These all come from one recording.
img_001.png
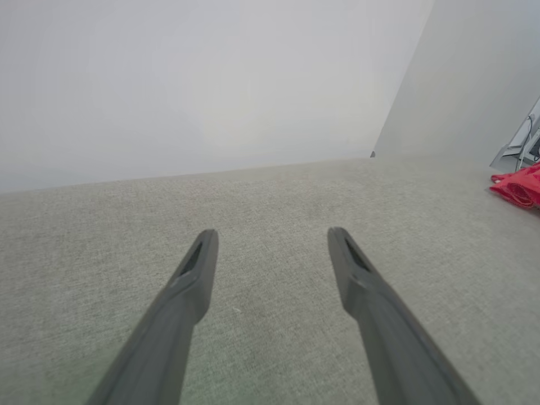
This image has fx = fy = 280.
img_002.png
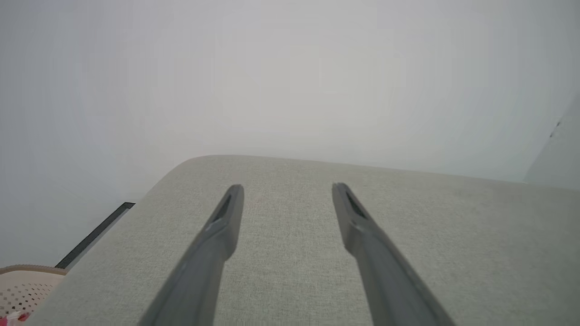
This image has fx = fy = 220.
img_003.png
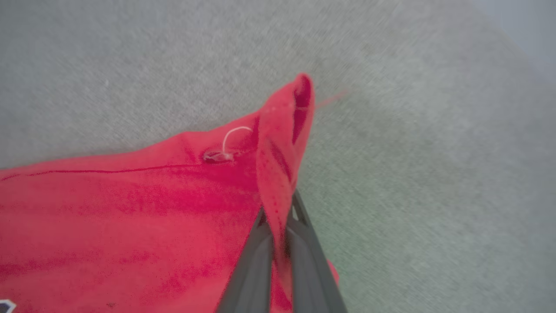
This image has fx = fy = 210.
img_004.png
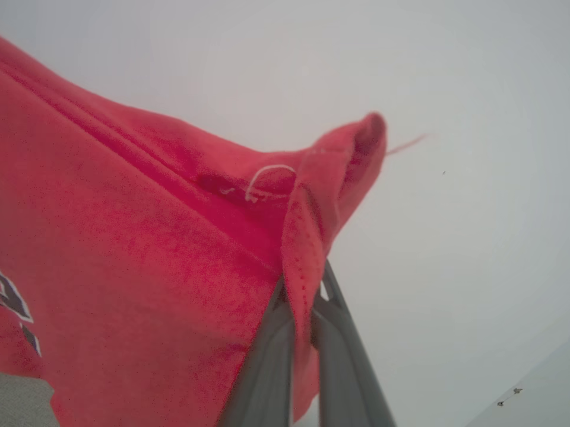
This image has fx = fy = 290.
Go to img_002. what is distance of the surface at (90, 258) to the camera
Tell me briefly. 27 cm or so.
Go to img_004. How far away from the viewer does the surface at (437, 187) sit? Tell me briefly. I'd estimate 41 cm.
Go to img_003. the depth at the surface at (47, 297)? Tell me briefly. About 13 cm from the camera.
